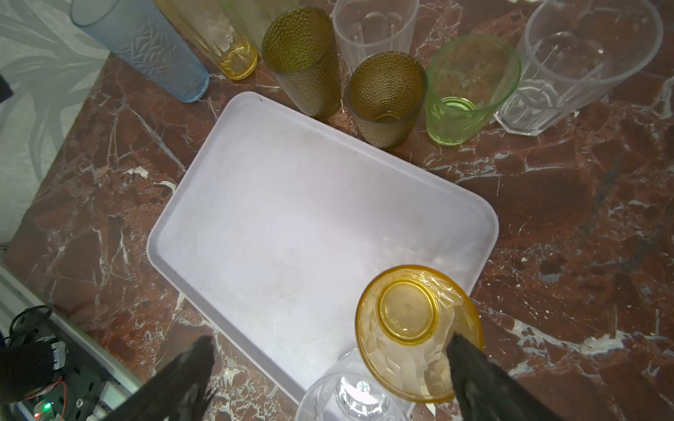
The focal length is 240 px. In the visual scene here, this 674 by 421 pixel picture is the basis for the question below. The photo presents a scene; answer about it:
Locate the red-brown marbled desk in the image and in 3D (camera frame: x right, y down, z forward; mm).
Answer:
(583, 219), at (251, 7, 233)

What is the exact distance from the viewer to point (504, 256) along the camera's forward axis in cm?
24.2

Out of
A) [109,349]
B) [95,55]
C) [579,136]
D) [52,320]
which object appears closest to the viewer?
[579,136]

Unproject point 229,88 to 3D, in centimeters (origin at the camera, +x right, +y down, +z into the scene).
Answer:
(-15.8, -18.4, 37.9)

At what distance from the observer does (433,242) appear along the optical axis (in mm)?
258

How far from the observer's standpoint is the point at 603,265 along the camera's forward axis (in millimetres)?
222

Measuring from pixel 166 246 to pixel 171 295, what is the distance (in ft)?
0.213

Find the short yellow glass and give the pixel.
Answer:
(407,313)

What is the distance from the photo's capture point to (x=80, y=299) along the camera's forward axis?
36.6 centimetres

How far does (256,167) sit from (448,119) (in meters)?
0.242

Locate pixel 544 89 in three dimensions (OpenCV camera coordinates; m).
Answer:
(0.179, -0.094, 0.196)

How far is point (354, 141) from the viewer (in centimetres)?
29.4

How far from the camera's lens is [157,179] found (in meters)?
0.377

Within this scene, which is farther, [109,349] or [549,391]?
[109,349]

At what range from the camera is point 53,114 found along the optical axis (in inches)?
19.25

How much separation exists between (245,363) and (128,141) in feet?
1.305

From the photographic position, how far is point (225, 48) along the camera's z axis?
1.066ft

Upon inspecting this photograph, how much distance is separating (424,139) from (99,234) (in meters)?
0.510

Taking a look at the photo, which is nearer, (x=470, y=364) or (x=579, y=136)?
(x=470, y=364)
